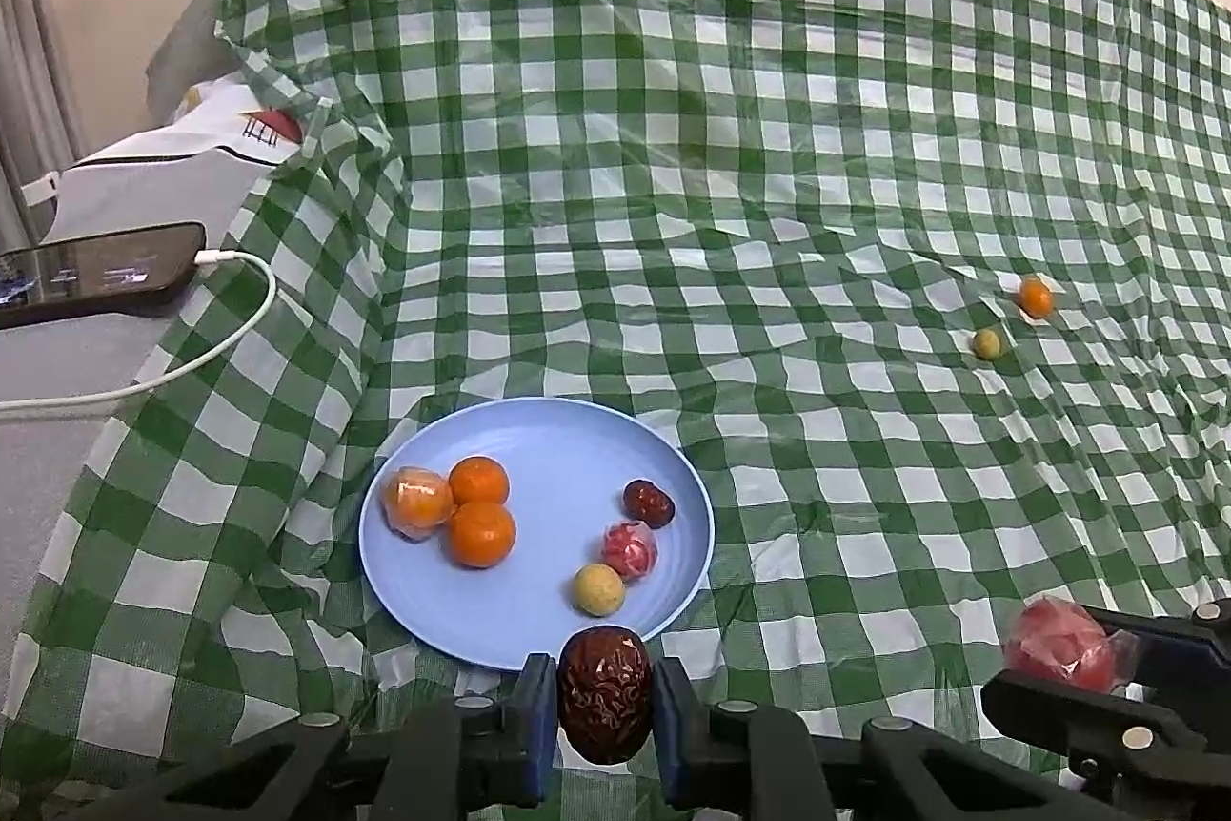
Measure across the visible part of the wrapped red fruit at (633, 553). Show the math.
Physical span ≈ 3.2 cm
Edge pixels: (609, 528), (650, 570)
Span in the image = sqrt((650 - 609)^2 + (570 - 528)^2) = 59 px
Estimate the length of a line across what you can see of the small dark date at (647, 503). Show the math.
Physical span ≈ 3.4 cm
Edge pixels: (623, 491), (674, 516)
Span in the image = sqrt((674 - 623)^2 + (516 - 491)^2) = 57 px
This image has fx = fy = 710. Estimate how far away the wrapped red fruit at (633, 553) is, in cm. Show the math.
Depth = focal length * physical span / span in the image = 710 * 3.2 / 59 = 38.5 cm
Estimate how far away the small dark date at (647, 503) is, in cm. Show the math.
Depth = focal length * physical span / span in the image = 710 * 3.4 / 57 = 42.4 cm
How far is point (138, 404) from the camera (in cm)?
28.0
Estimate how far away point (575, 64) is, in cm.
61.1
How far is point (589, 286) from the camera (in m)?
0.598
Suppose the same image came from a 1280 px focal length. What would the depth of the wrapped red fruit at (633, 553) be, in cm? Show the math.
Depth = focal length * physical span / span in the image = 1280 * 3.2 / 59 = 69.4 cm
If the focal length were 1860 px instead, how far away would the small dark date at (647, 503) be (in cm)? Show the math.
Depth = focal length * physical span / span in the image = 1860 * 3.4 / 57 = 110.9 cm
